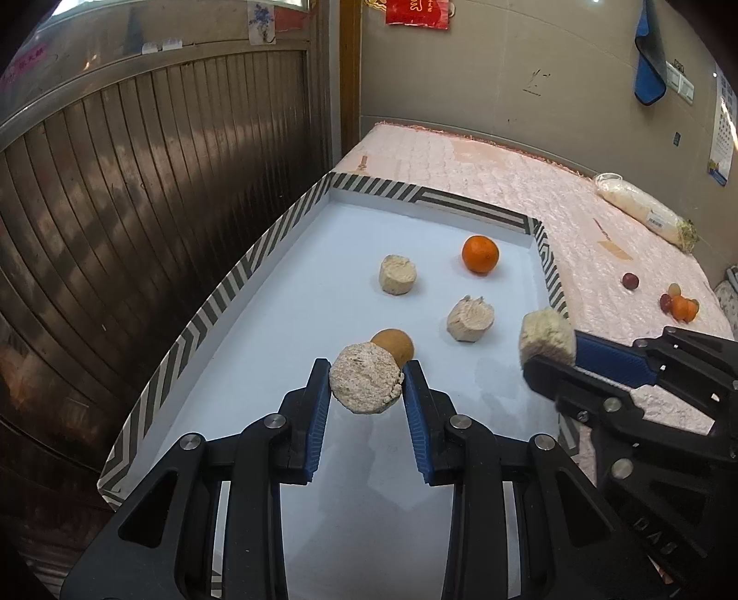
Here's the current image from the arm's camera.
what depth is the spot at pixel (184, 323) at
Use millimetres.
The depth is 327 mm.
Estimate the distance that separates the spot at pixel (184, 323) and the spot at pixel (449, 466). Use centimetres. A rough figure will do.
That's roughly 37 cm.
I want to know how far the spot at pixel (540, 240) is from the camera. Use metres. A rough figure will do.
0.23 m, roughly.
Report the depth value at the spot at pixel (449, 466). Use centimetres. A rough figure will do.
7 cm.
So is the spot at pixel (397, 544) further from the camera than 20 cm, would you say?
no
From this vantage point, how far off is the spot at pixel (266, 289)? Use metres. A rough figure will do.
It's roughly 0.21 m from the lens.
